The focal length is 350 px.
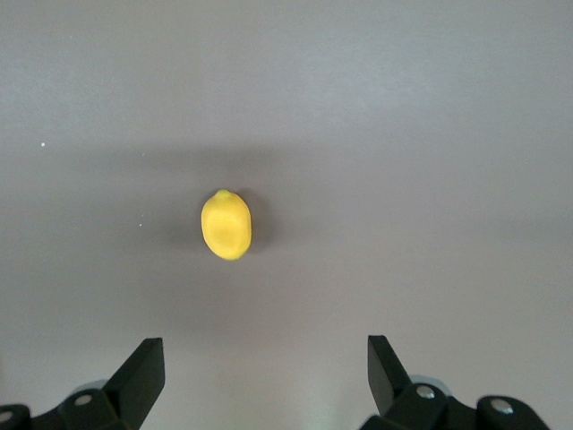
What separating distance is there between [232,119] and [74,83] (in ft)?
0.66

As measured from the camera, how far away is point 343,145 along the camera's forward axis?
0.44 metres

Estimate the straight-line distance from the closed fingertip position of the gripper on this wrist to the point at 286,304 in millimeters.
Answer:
347

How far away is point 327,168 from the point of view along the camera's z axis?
0.45 metres

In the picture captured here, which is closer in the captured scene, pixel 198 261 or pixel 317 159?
pixel 317 159

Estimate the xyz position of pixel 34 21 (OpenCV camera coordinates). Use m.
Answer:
(-0.300, -0.231, 0.406)

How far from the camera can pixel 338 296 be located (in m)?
0.50

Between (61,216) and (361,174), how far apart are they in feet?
1.35

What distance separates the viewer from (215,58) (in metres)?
0.41

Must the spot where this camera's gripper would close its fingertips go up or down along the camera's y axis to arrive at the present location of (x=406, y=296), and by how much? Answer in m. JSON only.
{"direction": "down", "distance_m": 0.056}

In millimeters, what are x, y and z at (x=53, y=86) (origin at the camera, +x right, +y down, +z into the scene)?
(-293, -162, 427)

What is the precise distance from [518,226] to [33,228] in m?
0.67

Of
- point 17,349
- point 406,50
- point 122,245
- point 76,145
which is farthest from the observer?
point 17,349

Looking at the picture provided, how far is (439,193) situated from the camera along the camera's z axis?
1.481 ft

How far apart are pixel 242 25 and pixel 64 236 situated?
0.37 metres

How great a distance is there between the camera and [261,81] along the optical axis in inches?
16.49

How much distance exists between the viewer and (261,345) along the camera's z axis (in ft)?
1.72

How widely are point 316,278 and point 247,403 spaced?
24.9 centimetres

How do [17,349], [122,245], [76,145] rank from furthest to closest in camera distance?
[17,349]
[122,245]
[76,145]

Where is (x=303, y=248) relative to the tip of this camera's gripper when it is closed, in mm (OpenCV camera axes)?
(32, -15, 315)

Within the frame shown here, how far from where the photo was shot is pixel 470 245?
470mm

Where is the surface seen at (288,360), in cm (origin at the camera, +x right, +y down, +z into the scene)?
(0.0, 22.2, 53.1)

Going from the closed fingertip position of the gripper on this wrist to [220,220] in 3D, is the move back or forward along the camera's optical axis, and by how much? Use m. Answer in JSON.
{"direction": "forward", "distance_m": 0.248}

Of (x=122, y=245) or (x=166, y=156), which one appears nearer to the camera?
(x=166, y=156)

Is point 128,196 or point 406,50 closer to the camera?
point 406,50

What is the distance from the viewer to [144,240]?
1.582ft

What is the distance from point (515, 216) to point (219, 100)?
413mm
